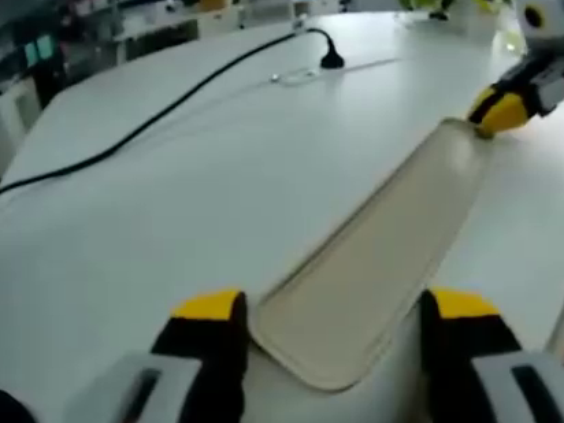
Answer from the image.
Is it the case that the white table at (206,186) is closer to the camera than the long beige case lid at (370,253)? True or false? false
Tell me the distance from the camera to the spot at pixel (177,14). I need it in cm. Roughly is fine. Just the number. 212
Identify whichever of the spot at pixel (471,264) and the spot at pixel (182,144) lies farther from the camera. spot at pixel (182,144)
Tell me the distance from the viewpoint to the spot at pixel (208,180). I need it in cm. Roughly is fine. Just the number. 21
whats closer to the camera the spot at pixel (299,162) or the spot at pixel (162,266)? spot at pixel (162,266)
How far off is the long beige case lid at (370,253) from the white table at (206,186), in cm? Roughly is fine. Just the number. 12
